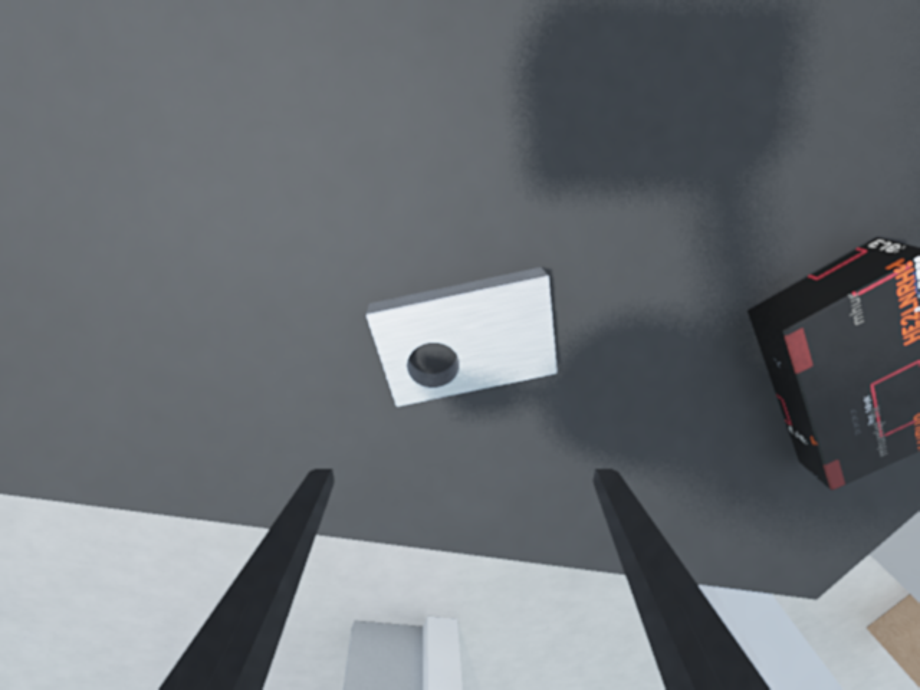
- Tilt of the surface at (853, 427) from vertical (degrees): 90
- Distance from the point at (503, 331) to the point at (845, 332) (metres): 0.15
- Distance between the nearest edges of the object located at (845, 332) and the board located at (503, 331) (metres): 0.10
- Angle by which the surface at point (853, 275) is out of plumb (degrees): 0
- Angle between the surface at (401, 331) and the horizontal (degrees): 0
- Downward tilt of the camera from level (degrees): 61
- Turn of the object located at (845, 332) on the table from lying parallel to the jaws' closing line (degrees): 56
